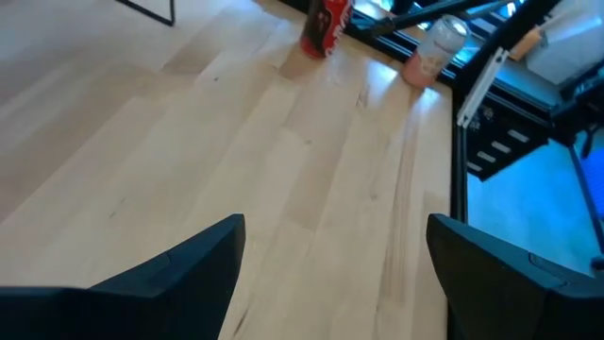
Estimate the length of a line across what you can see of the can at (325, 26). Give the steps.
Real span: about 6.2 cm
Opposite edges: (306, 20), (342, 31)
Apparent span = sqrt((342 - 306)^2 + (31 - 20)^2) = 38 px
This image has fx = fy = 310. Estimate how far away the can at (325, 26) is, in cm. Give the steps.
Depth = focal length * real span / apparent span = 310 * 6.2 / 38 = 50.6 cm
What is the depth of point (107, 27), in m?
0.433
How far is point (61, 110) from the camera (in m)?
0.349
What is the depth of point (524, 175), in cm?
199.4
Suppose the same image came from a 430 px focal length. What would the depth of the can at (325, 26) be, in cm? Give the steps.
Depth = focal length * real span / apparent span = 430 * 6.2 / 38 = 70.2 cm
